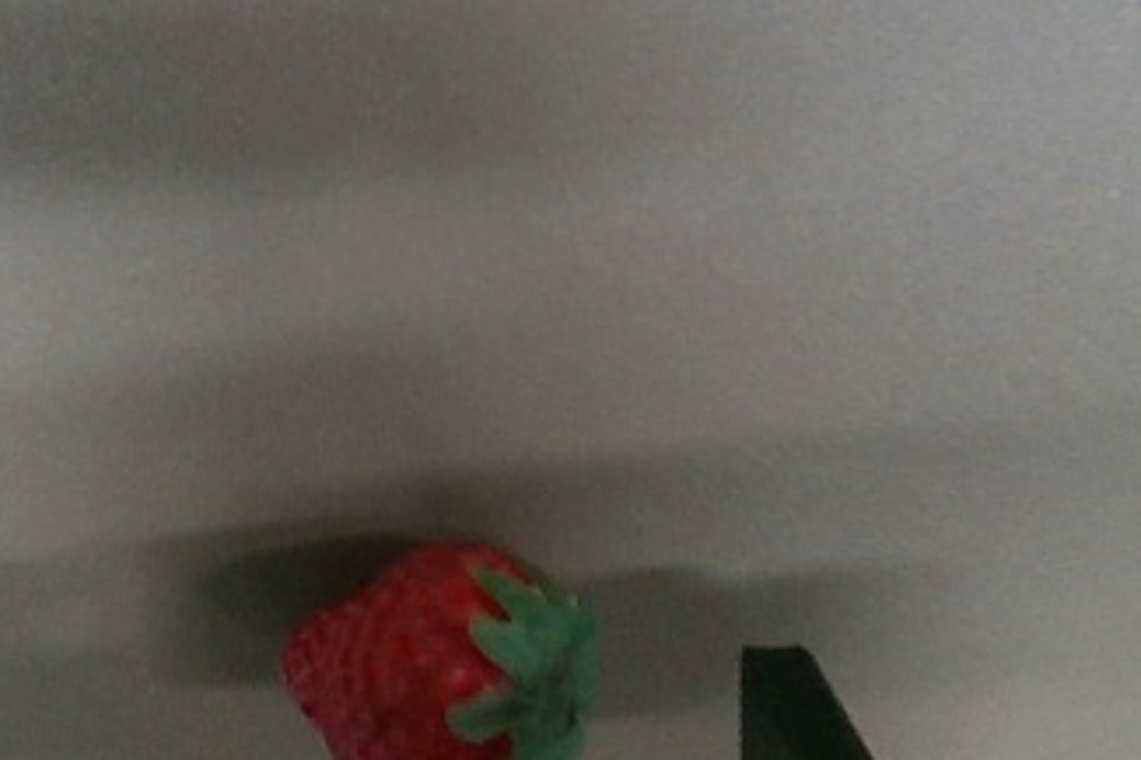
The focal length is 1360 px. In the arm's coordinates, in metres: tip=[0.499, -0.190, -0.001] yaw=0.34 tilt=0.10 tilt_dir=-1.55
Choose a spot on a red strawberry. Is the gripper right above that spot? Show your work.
Red strawberry: pixel (446, 684)
Spot straight below the gripper: (346, 684)
Error right in the picture ≈ 0.012 m
Error up in the picture ≈ 0.010 m
Picture right, in the arm's axes = (cos(yaw), sin(yaw)) = (cos(0.34), sin(0.34)) = (0.943, 0.333)
Picture up, in the arm's axes = (-sin(yaw), cos(yaw)) = (-0.333, 0.943)
Move = error right · picture right + error up · picture up = 0.012 · (0.943, 0.333) + 0.010 · (-0.333, 0.943) = (0.008, 0.013) m
Target = tip + move = (0.499, -0.190) + (0.008, 0.013) = (0.507, -0.177) m
Length of the move = √(0.008² + 0.013²) = 0.015 m
Lined up (within 0.02 m)? 0.015 < 0.02, so yes
